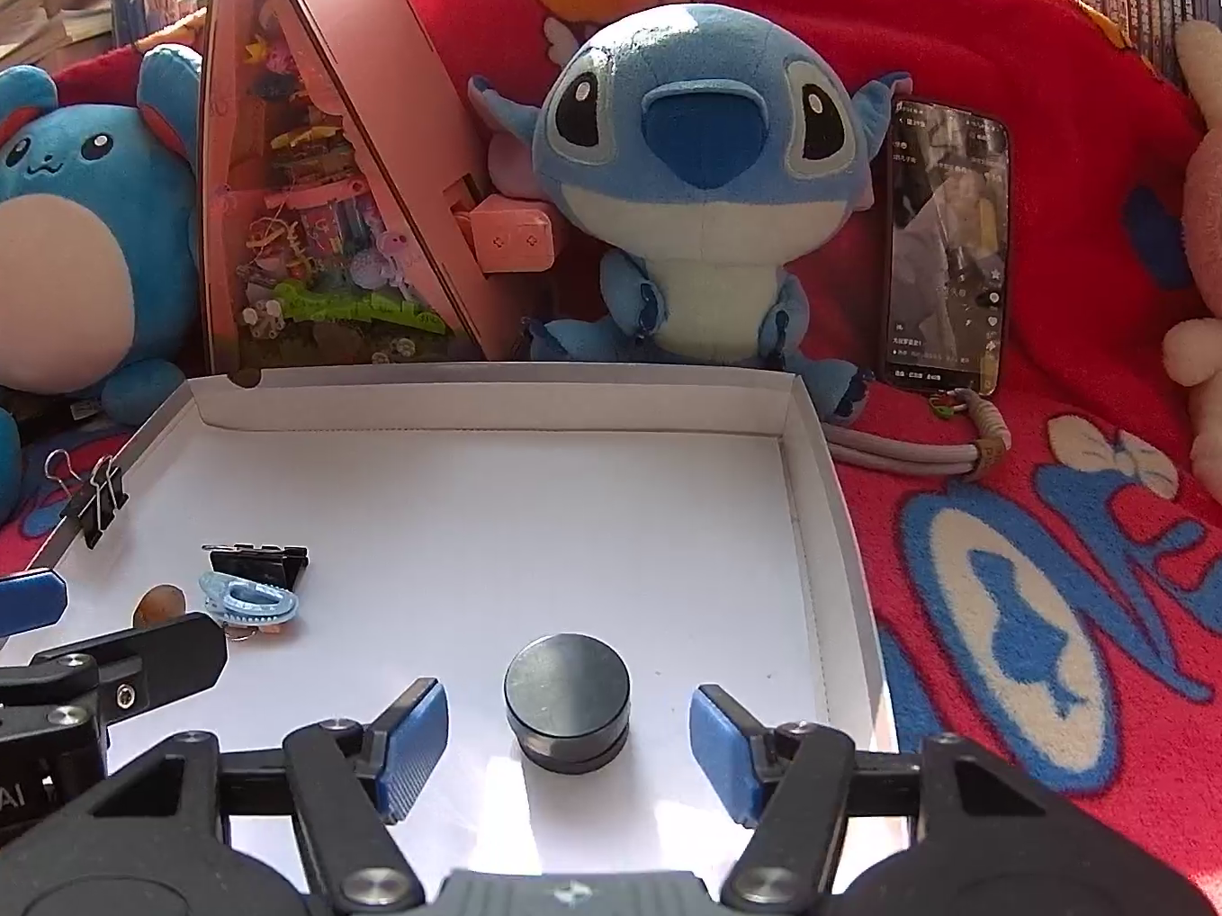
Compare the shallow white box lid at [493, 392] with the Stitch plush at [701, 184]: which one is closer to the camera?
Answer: the Stitch plush
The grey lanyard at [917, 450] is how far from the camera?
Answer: 26.1 cm
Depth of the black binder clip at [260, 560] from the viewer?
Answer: 22.5 cm
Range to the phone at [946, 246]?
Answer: 29.6 cm
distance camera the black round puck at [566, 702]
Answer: 16.9 cm
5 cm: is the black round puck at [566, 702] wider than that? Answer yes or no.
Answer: no
